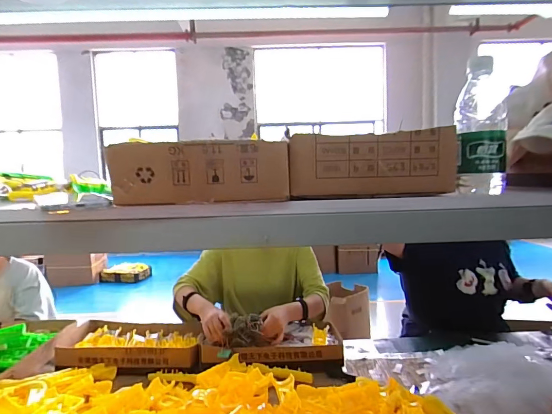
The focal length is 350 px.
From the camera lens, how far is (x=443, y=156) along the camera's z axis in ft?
1.400

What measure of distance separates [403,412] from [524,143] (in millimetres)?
545

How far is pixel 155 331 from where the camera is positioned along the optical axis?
117.2cm

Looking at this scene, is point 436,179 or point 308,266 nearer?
point 436,179

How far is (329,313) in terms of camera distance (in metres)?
2.258

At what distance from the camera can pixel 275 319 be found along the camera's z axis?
39.07 inches

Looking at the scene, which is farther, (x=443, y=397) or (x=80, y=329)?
(x=80, y=329)

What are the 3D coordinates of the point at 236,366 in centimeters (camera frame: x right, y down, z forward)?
(-10.1, 40.6, 89.9)

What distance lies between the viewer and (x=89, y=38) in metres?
0.691

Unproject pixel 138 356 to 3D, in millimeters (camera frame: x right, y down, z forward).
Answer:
(-391, 427, 1007)

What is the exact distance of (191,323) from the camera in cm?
124.1

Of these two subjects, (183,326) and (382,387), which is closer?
(382,387)

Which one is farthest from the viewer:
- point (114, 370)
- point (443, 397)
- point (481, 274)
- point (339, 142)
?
point (481, 274)

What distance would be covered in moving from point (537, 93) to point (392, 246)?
0.670 metres

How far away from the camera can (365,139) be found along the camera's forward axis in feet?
1.394

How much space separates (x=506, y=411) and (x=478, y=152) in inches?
25.19

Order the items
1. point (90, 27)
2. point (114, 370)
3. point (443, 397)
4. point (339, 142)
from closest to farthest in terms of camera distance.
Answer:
point (339, 142)
point (90, 27)
point (443, 397)
point (114, 370)

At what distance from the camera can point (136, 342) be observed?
109.8 cm

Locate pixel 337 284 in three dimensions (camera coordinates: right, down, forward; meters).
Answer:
(0.406, 0.505, 2.319)

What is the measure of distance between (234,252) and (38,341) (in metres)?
0.663

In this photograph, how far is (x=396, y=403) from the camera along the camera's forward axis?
749 millimetres

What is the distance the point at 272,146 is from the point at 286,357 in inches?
29.67

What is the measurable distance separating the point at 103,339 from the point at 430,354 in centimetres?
97.7
